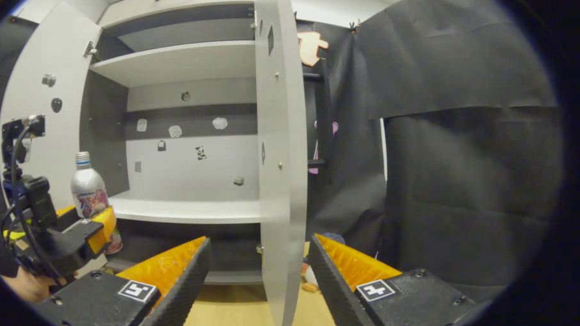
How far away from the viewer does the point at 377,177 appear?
1.07m

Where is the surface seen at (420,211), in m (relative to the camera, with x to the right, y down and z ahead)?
(0.567, 0.228, 0.712)

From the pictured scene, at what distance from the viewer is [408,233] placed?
2.493 ft

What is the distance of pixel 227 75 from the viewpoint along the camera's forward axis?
0.59 m

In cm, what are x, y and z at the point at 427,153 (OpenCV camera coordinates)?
(55.9, -3.8, 68.2)

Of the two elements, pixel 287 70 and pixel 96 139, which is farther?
pixel 96 139

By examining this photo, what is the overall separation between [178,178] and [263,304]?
543mm

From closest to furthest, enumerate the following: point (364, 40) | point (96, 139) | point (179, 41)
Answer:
point (96, 139)
point (179, 41)
point (364, 40)

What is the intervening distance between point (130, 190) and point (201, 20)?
0.71m

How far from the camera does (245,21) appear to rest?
0.48 meters

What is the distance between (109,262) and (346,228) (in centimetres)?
113.1

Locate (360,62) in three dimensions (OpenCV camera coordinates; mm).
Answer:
(446, -664, 1025)

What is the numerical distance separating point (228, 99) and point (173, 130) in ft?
0.73

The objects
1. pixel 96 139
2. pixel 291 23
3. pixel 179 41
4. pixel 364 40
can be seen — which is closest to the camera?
pixel 291 23

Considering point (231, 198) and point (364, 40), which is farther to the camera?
point (364, 40)

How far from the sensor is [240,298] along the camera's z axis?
1.578 ft

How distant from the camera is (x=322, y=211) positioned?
106.1cm

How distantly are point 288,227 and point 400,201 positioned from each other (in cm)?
87.8

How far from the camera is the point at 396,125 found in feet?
2.74

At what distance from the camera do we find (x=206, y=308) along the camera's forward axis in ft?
1.34

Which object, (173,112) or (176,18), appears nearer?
(176,18)

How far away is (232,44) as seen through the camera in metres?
0.40

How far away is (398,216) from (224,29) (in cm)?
114.0
